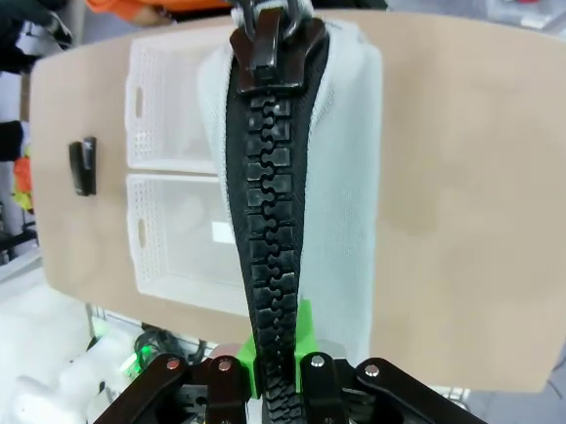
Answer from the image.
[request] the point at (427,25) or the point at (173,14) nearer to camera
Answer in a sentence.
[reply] Comparing the point at (427,25) and the point at (173,14), the smaller distance from the camera belongs to the point at (427,25).
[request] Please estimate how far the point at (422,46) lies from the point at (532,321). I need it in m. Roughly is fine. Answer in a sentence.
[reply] A straight line from the point at (422,46) to the point at (532,321) would be 0.47 meters long.
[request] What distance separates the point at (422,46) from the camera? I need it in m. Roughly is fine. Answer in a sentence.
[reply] The distance from the camera to the point at (422,46) is 0.44 meters.
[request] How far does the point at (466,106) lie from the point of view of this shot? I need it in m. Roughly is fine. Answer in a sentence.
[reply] Measured from the camera, the point at (466,106) is 0.44 meters away.
